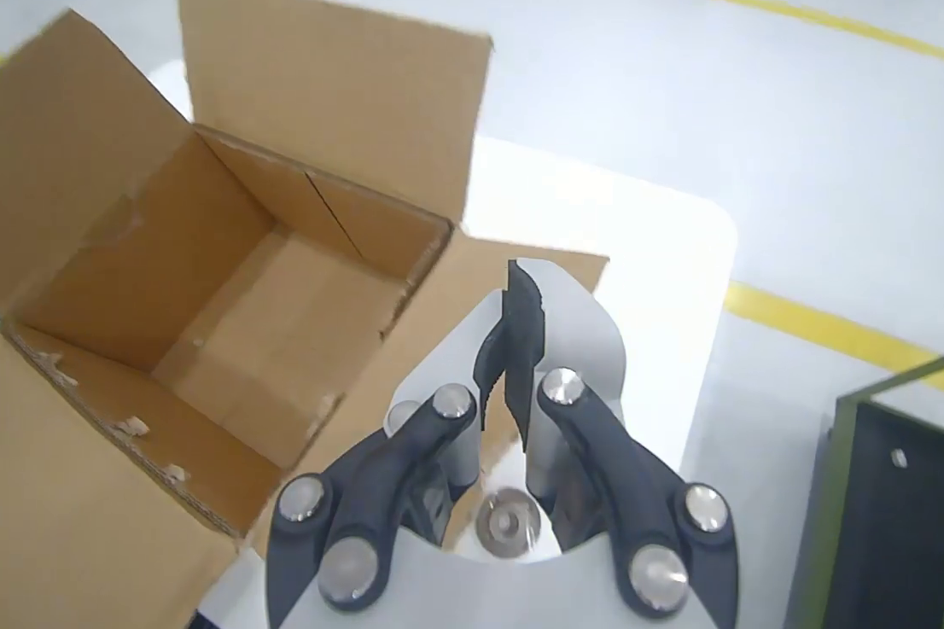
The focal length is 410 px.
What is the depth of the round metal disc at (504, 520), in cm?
34.1
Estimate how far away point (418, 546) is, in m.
0.061
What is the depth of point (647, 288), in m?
0.443
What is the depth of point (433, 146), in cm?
28.2
